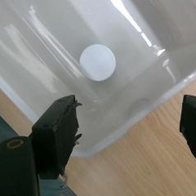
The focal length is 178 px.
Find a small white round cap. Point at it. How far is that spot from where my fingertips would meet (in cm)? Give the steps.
Where the fingertips would meet: pixel (128, 108), depth ≈ 11.2 cm
Small white round cap: pixel (98, 62), depth ≈ 19.7 cm
Ahead = object depth − fingertip depth = 19.7 − 11.2 = 8.5 cm
Right of the fingertips ≈ -2.7 cm
Down from the fingertips ≈ -4.6 cm
Total distance = √(ahead² + right² + down²) = √(8.5² + (-2.7)² + (-4.6)²) = 10.0 cm
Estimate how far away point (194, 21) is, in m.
0.20
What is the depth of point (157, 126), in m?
0.27
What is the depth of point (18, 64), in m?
0.17
